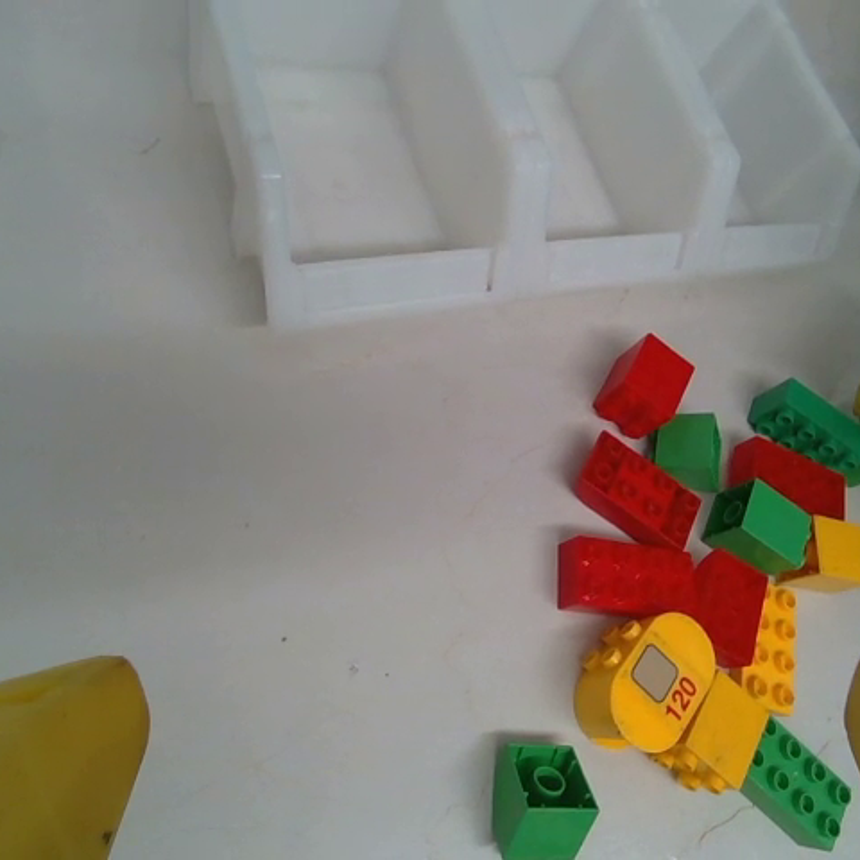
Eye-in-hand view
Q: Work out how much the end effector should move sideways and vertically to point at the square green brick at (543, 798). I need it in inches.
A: 0.8 inches to the right, then 6.9 inches down
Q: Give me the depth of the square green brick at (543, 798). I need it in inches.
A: Approx. 10.7 inches
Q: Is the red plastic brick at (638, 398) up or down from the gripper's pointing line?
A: Down
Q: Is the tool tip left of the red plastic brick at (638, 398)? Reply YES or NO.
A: YES
